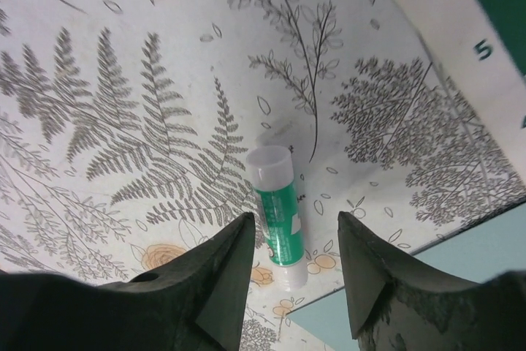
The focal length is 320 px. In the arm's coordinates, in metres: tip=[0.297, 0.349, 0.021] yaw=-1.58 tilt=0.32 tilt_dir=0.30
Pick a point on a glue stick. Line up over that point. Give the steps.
Glue stick: pixel (269, 161)
Spot straight below the gripper: (296, 214)
Offset right in the picture ≈ -0.011 m
Offset up in the picture ≈ 0.029 m
Picture right, in the arm's axes = (cos(yaw), sin(yaw)) = (cos(-1.58), sin(-1.58)) = (-0.009, -1.000)
Picture up, in the arm's axes = (-sin(yaw), cos(yaw)) = (1.000, -0.009)
Move = offset right * picture right + offset up * picture up = -0.011 * (-0.009, -1.000) + 0.029 * (1.000, -0.009) = (0.029, 0.011) m
Target = tip + move = (0.297, 0.349) + (0.029, 0.011) = (0.326, 0.360) m
Length of the move = sqrt(0.029^2 + 0.011^2) = 0.031 m
Lined up before moving (within 0.02 m)? 0.031 >= 0.02, so no
